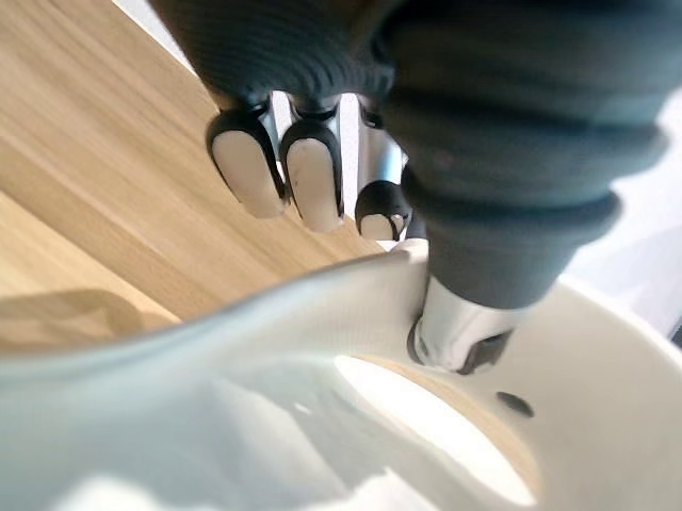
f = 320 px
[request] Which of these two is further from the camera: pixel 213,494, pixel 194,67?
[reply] pixel 213,494
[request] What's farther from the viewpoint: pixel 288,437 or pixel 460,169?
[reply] pixel 288,437
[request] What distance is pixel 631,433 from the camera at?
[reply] 90 millimeters
